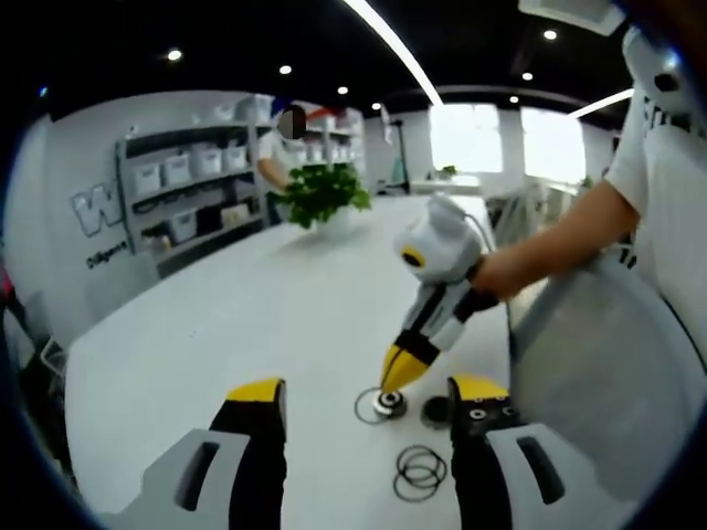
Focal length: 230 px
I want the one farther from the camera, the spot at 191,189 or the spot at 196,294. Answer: spot at 191,189
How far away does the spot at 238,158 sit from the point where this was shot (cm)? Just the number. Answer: 194.6
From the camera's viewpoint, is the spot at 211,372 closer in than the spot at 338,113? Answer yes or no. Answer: yes
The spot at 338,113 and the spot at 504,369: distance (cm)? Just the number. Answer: 462.8
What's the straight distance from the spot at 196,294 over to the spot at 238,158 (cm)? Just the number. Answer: 195.2
